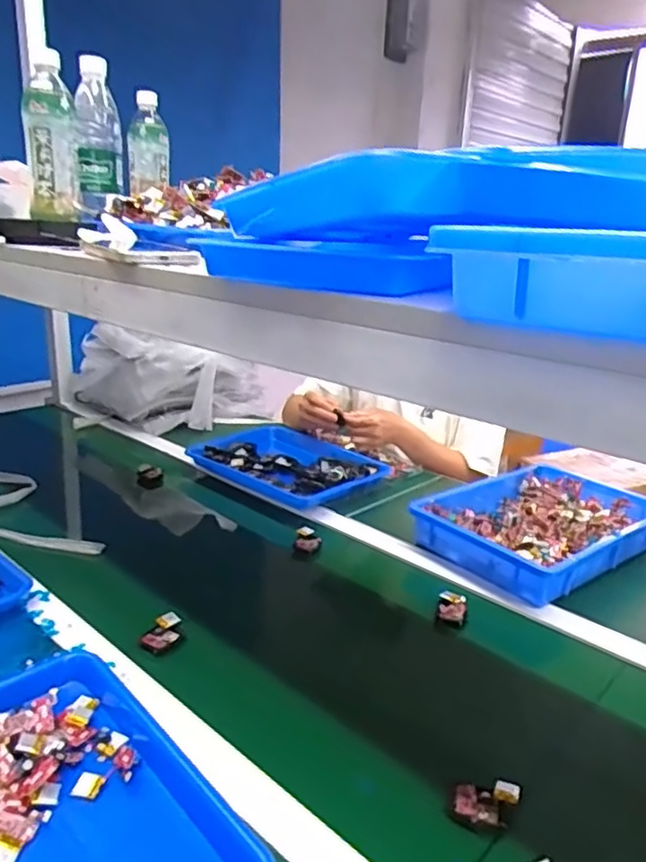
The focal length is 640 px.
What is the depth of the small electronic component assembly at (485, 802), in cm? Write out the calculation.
Edges: (450, 802), (520, 802)
Actual size ≈ 5.8 cm
Apparent size = 520 − 450 = 70 px
Distance = focal length × actual size ÷ apparent size = 640 × 5.8 ÷ 70 = 53.0 cm
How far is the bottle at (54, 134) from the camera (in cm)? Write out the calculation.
Edges: (43, 48), (55, 220)
Actual size ≈ 21.7 cm
Apparent size = √((55 − 43)² + (220 − 48)²) = 172 px
Distance = focal length × actual size ÷ apparent size = 640 × 21.7 ÷ 172 = 80.7 cm
